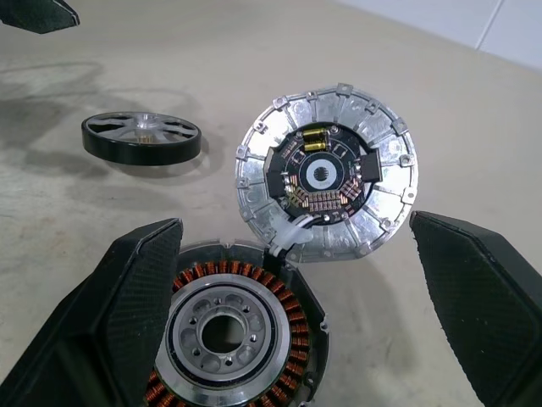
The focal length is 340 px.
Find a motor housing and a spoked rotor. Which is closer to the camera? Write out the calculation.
Motor housing: at (238, 340), depth ~ 14.5 cm
Spoked rotor: at (142, 136), depth ~ 24.4 cm
Compare the depths: 14.5 < 24.4
Closer to the camera: motor housing
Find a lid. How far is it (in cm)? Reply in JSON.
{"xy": [326, 182], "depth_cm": 14.0}
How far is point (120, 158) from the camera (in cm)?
22.4
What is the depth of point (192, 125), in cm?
27.4
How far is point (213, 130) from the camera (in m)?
0.290
